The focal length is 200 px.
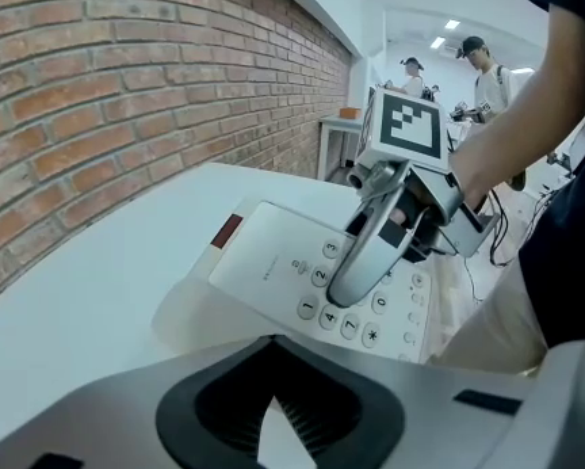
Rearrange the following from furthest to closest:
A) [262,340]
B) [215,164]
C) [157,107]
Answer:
[215,164], [157,107], [262,340]

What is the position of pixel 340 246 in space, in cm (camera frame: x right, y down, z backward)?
(4.3, 1.0, -18.4)

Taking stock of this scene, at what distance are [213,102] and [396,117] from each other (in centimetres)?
62.6

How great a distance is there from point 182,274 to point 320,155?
163.5 centimetres

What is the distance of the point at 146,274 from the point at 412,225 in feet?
1.142

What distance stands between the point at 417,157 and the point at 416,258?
110 mm

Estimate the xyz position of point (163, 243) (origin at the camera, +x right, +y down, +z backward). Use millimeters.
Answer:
(-229, 16, -322)

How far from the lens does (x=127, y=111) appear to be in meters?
0.336

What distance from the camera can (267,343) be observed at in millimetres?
96

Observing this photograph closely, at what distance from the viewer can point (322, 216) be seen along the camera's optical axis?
0.403m

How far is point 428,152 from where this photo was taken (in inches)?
5.56

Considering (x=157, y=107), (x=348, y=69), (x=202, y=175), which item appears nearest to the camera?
(x=157, y=107)

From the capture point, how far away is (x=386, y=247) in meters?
0.155

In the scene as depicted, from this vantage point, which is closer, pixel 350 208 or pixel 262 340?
pixel 262 340

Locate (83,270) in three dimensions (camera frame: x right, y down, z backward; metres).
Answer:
(-0.358, 0.063, -0.247)

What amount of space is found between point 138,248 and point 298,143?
117.0cm

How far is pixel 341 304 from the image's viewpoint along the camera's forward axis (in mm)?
157

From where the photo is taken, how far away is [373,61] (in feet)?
7.158

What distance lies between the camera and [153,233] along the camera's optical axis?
33.7 centimetres

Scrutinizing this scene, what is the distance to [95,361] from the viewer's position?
15.4cm

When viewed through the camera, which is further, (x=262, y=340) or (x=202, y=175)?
(x=202, y=175)

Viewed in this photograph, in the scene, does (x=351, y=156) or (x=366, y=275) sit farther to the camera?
(x=351, y=156)

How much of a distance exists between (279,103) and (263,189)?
2.308 ft
